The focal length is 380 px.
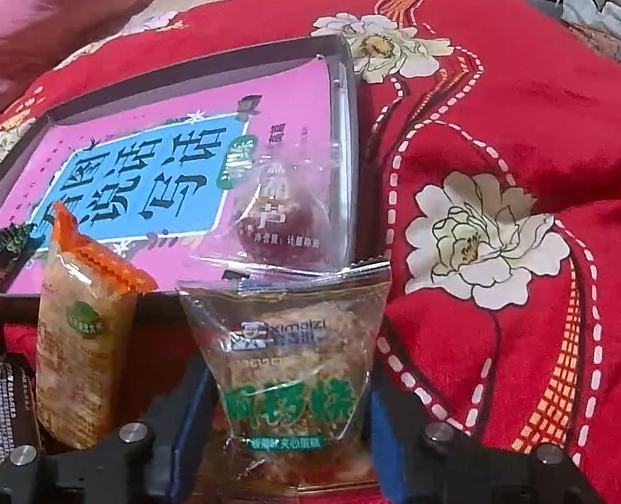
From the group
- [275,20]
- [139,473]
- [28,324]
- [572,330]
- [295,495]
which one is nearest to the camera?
[139,473]

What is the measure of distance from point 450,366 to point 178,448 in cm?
8.8

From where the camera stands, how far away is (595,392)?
96mm

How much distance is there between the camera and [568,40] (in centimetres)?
26.8

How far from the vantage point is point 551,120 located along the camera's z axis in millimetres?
176

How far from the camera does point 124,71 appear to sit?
39.7 cm

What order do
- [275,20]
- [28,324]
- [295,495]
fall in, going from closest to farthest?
[295,495] < [28,324] < [275,20]

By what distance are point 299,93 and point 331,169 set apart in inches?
3.64

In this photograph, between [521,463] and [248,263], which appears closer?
[521,463]

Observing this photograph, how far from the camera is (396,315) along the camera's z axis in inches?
5.11

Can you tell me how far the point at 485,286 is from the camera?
0.450ft

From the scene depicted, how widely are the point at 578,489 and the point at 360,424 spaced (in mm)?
60

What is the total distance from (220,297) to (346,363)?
40 millimetres

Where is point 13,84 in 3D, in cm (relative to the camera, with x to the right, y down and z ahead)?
(-60.8, -35.6, 55.5)

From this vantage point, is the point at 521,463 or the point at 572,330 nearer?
the point at 521,463

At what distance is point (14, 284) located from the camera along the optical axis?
0.622 feet

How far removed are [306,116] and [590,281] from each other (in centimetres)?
18.3

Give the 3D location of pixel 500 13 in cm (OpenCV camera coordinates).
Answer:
(22.4, -27.6, 33.9)

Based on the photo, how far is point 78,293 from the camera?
10.1cm

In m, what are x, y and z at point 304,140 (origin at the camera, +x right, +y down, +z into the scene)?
(-0.003, -0.064, 0.214)

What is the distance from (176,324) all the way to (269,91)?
0.636ft

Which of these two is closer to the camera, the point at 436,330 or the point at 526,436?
the point at 526,436

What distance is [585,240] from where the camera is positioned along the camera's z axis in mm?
140
